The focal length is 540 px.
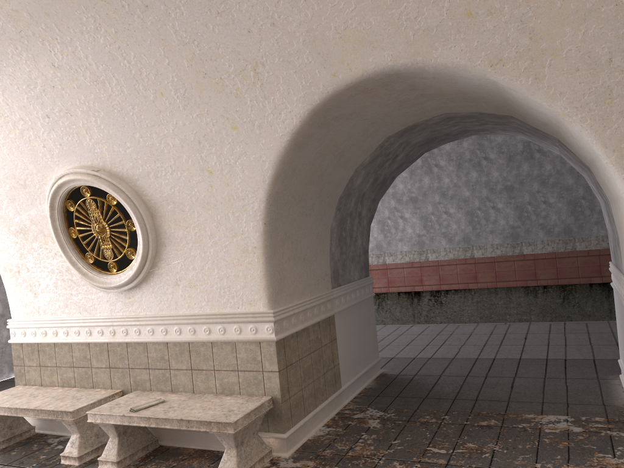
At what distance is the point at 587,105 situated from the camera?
324cm

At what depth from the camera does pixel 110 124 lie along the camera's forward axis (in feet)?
14.6

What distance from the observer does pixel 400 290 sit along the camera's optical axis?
12487 mm

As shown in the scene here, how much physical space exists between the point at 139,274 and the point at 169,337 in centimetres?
65

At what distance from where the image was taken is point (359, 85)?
368 centimetres

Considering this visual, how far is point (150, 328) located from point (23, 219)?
5.83 ft

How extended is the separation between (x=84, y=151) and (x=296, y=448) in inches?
125

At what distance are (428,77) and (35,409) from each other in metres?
4.43

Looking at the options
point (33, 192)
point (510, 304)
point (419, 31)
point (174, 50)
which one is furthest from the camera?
point (510, 304)

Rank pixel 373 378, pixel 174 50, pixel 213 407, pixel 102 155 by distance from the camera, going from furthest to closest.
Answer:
pixel 373 378 > pixel 102 155 > pixel 213 407 > pixel 174 50

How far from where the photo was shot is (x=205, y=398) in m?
4.71

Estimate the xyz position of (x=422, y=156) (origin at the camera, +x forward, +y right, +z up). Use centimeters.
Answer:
(1129, 231, 161)

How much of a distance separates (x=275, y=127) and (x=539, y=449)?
3.20 meters

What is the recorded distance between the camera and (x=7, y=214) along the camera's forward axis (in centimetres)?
553

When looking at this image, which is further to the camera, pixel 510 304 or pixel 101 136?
pixel 510 304

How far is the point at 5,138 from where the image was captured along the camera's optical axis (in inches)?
193

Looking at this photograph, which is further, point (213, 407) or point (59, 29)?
point (213, 407)

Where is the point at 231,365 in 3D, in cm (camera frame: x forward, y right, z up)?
(473, -71, -115)

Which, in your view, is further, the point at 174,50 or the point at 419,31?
the point at 174,50

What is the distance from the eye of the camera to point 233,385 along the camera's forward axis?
15.5ft

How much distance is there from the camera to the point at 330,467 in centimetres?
424

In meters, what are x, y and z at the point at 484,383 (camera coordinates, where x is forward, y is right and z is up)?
(5.98, 1.91, -1.65)

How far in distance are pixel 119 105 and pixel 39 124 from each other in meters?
0.91
